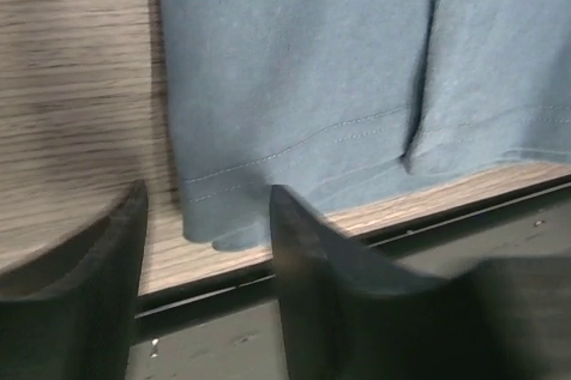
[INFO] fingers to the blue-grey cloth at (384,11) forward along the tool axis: 59 mm.
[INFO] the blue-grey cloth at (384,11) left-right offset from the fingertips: Right by 61 mm.
